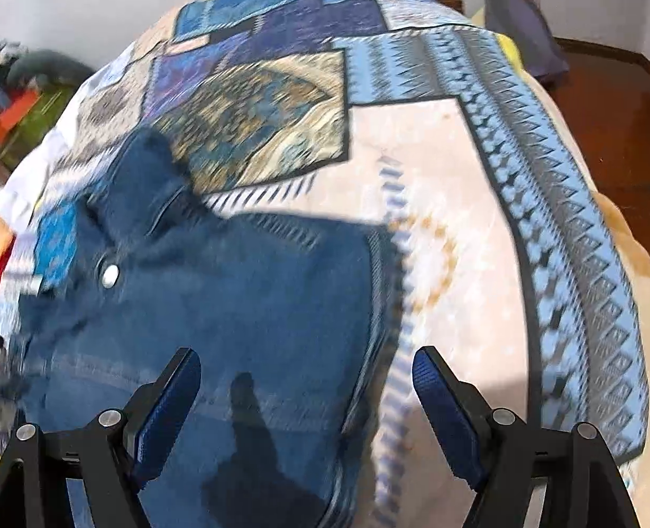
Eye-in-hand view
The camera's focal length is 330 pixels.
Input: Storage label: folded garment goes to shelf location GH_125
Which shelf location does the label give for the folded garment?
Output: Shelf location GH_125
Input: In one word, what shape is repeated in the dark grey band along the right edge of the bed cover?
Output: Triangles
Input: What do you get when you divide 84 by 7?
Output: Dividing 84 by 7 gives 12.
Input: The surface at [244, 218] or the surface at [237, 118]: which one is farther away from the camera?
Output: surface at [237, 118]
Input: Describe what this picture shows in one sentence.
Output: A gripper with two open black-and-blue fingers is above a blue denim garment lying on a bed with a patchwork-patterned cover.
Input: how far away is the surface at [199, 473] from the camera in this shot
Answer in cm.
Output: 13.5
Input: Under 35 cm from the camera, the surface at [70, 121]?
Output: No.
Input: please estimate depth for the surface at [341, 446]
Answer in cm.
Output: 13.5
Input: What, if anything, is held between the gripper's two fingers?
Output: The gripper isn't holding anything; its fingers are open.
